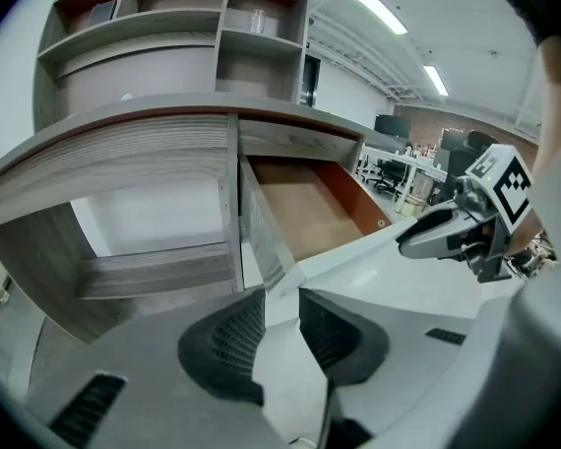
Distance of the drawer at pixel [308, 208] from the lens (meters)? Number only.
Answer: 0.238
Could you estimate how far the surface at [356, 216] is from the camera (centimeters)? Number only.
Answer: 23.7
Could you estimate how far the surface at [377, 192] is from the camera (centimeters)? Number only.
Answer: 255.5
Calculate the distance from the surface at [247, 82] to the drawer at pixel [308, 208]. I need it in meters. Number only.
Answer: 0.506
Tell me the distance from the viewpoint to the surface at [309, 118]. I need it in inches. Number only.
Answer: 5.0
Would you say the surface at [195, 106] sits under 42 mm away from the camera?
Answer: no
